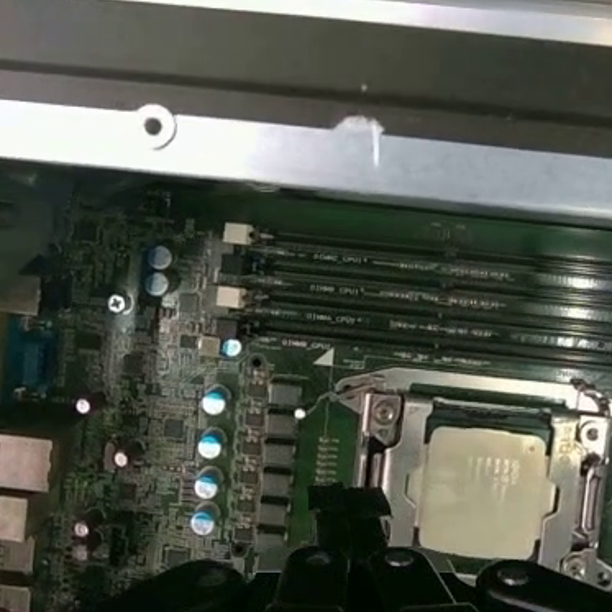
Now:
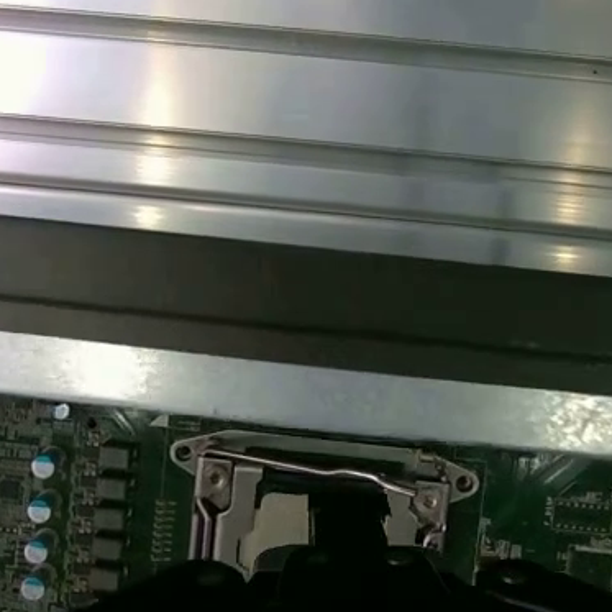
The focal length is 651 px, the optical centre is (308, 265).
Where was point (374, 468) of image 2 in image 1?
[539, 403]
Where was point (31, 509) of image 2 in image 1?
[202, 445]
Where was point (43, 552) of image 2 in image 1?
[213, 487]
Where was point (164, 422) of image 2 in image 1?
[329, 360]
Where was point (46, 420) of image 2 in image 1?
[211, 360]
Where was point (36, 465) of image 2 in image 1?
[207, 401]
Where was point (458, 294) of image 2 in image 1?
on the gripper
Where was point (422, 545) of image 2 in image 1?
[586, 478]
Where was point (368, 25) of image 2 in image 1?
out of view
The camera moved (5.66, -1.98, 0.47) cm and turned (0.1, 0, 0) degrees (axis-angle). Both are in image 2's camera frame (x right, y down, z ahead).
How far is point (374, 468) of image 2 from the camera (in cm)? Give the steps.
In image 1: (539, 403)
Lens distortion: small
With the camera's turn undone = (539, 403) rotated by (-0.1, 0, 0) degrees = (539, 404)
Disparity in x = 539 - 374 = 165 px
Pixels from centre = 539 - 308 = 231 px
Depth = (focal length * move right - pixels from centre * move ahead) / disparity = (651 * 5.66 - 231 * 0.47) / 165 = (3684.66 - 108.57) / 165 = 3576.09 / 165 = 21.7 cm
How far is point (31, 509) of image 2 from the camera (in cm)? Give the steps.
In image 1: (202, 445)
Lens distortion: small
With the camera's turn undone = (202, 445) rotated by (-0.1, 0, 0) degrees = (202, 446)
Disparity in x = 202 - 31 = 171 px
Pixels from centre = 202 - 308 = -106 px
Depth = (focal length * move right - pixels from centre * move ahead) / disparity = (651 * 5.66 - (-106) * 0.47) / 171 = (3684.66 - (-49.82)) / 171 = 3734.48 / 171 = 21.8 cm
